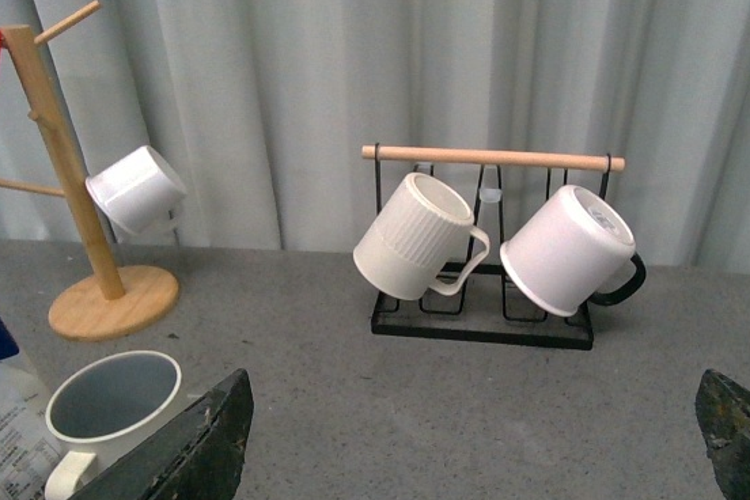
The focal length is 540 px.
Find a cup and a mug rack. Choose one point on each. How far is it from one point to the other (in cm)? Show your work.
Cup: pixel (423, 224), depth: about 47.3 cm
Mug rack: pixel (489, 310), depth: about 59.1 cm
Offset across the image: about 11.2 cm
Depth offset = 59.1 - 47.3 = 11.8 cm
Total distance = sqrt(offset across the image^2 + depth offset^2) = sqrt(11.2^2 + 11.8^2) = 16.3 cm
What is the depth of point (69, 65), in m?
0.58
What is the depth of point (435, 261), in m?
0.50
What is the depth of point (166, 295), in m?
0.60
